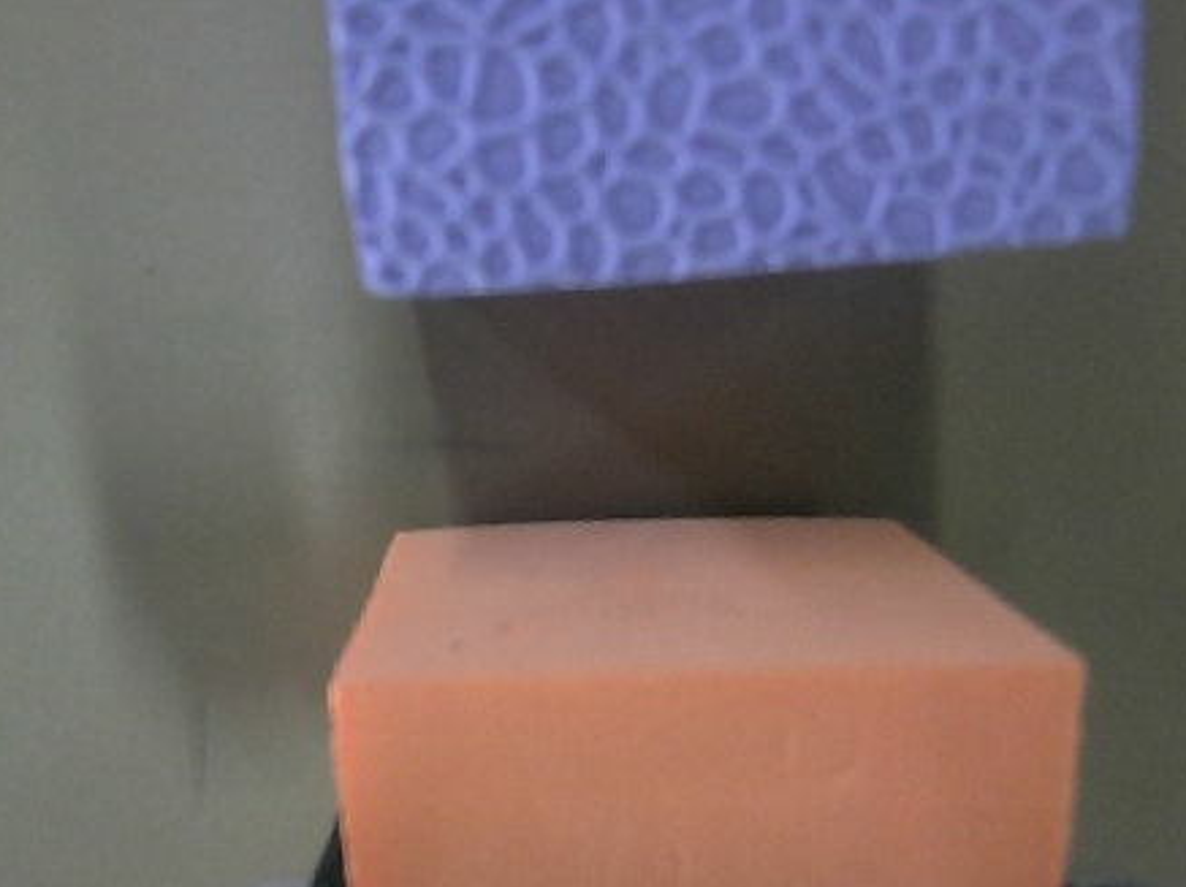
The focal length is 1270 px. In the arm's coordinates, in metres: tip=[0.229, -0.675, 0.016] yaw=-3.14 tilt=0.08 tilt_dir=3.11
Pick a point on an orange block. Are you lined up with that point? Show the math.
Orange block: at (709, 793)
Where the gripper would land: (664, 800)
Offset right in the image ≈ -0.002 m
Offset up in the image ≈ 0.024 m
Image right, in the arm's axes = (cos(yaw), sin(yaw)) = (cos(-3.14), sin(-3.14)) = (-1.000, -0.002)
Image up, in the arm's axes = (-sin(yaw), cos(yaw)) = (0.002, -1.000)
Move = offset right × image right + offset up × image up = -0.002 × (-1.000, -0.002) + 0.024 × (0.002, -1.000) = (0.002, -0.024) m
New position = tip + move = (0.229, -0.675) + (0.002, -0.024) = (0.231, -0.699) m
Distance to move = √(0.002² + (-0.024)²) = 0.024 m
Lined up (within 0.02 m)? 0.024 ≥ 0.02, so no
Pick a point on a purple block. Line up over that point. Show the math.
Purple block: at (633, 63)
Where the gripper would land: (664, 800)
Offset right in the image ≈ -0.008 m
Offset up in the image ≈ 0.082 m
Image right, in the arm's axes = (cos(yaw), sin(yaw)) = (cos(-3.14), sin(-3.14)) = (-1.000, -0.002)
Image up, in the arm's axes = (-sin(yaw), cos(yaw)) = (0.002, -1.000)
Move = offset right × image right + offset up × image up = -0.008 × (-1.000, -0.002) + 0.082 × (0.002, -1.000) = (0.008, -0.082) m
New position = tip + move = (0.229, -0.675) + (0.008, -0.082) = (0.237, -0.757) m
Distance to move = √(0.008² + (-0.082)²) = 0.082 m
Lined up before moving (within 0.02 m)? 0.082 ≥ 0.02, so no
